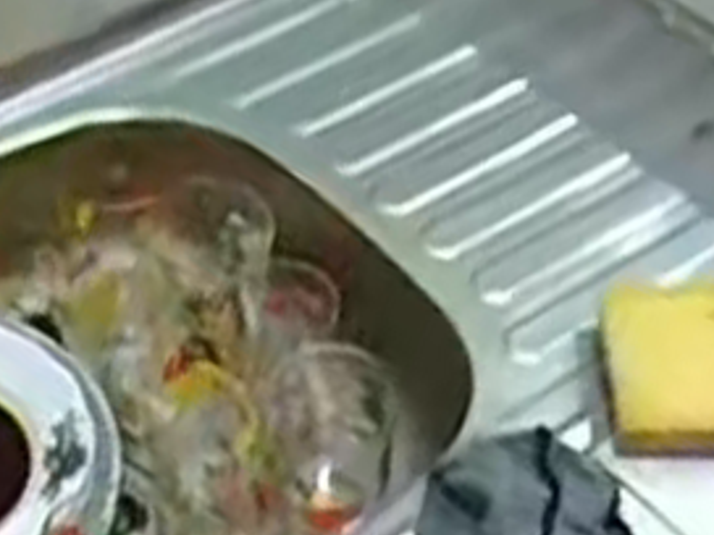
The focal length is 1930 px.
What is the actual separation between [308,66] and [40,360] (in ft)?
0.83

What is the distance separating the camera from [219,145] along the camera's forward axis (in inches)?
43.02

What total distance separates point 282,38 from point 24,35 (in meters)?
0.15

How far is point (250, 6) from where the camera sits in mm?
1160

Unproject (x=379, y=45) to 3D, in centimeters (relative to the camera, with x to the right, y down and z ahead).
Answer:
(1.3, -13.1, 115.2)

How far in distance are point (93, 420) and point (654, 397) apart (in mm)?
286

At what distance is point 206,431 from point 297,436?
0.05 metres

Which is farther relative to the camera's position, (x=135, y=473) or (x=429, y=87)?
(x=429, y=87)

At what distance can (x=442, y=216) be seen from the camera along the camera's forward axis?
3.379 feet

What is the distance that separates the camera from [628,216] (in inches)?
41.27

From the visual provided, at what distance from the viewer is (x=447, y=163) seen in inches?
43.46

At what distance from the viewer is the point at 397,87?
1.14 m

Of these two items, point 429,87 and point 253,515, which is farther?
point 429,87

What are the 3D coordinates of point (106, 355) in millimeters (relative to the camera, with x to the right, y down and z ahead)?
(-136, 48, 1043)

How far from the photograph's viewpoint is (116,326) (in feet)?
3.45

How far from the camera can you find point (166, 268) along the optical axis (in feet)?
3.50

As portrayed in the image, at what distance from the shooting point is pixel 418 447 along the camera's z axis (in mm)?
984

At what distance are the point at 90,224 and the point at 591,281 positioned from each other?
0.920ft

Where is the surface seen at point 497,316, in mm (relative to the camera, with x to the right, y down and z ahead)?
(73, 25, 1004)

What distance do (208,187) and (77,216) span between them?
0.07 m
